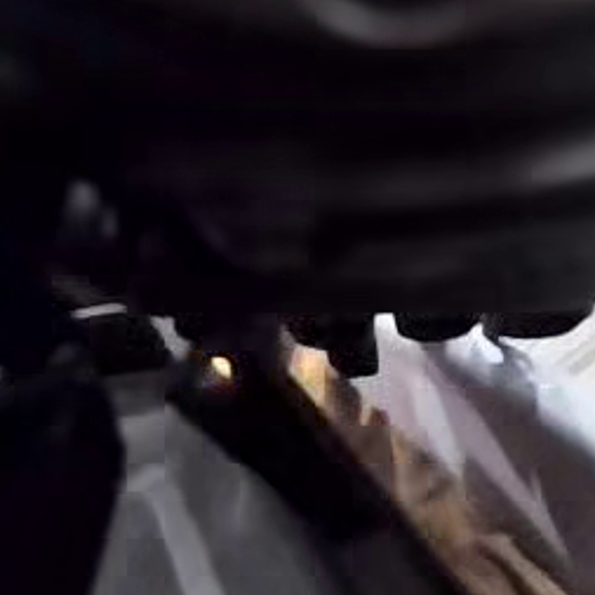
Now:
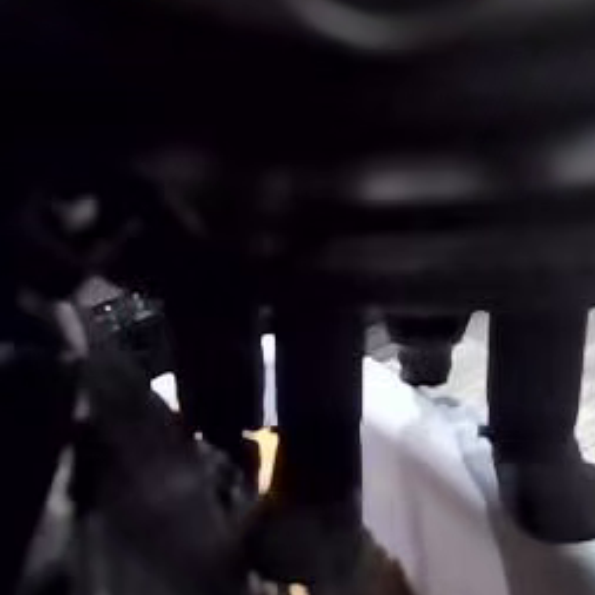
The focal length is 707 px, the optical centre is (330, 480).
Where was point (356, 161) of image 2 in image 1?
on the gripper
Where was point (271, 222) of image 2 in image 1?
on the gripper
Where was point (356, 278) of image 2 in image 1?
on the gripper
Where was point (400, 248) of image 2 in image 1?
on the gripper
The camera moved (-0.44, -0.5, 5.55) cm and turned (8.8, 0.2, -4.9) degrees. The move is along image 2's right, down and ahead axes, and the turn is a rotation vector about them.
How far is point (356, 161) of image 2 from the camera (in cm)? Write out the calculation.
Match in image 1: it moves with the camera, so can't triangulate
Depth ≈ 5.2 cm
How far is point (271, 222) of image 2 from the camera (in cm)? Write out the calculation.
Match in image 1: it moves with the camera, so can't triangulate
Depth ≈ 5.7 cm
